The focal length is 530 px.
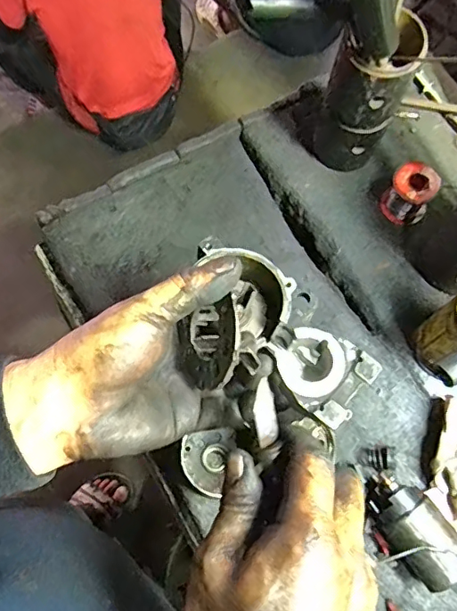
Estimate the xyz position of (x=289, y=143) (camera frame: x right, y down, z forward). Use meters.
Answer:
(0.075, -0.199, 0.663)

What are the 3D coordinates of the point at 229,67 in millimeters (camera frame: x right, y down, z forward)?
(1, -697, 1584)

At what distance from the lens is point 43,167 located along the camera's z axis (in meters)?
1.45

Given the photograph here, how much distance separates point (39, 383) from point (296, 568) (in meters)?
0.16

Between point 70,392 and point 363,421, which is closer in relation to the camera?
point 70,392

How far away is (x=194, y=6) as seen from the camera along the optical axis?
1.80 meters

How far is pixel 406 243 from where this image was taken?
2.028 feet

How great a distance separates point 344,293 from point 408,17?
280mm

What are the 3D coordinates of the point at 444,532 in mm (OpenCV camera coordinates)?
(197, 208, 479)

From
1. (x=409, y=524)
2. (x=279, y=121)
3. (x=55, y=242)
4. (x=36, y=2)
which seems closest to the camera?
(x=409, y=524)

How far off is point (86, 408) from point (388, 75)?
1.361 feet

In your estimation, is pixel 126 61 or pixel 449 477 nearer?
pixel 449 477

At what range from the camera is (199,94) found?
159.2 centimetres

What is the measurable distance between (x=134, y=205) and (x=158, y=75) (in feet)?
2.86

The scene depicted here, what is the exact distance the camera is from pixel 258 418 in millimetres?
292

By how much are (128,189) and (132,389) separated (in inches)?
15.37

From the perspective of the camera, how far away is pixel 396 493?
1.618ft

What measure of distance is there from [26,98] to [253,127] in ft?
4.32

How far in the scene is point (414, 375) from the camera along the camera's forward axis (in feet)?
1.89

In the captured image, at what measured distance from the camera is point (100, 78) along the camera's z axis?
1.32 meters

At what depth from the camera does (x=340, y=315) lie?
0.60 m

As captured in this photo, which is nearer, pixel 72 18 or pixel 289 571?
pixel 289 571

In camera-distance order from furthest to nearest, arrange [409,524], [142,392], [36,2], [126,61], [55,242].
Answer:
[126,61], [36,2], [55,242], [409,524], [142,392]
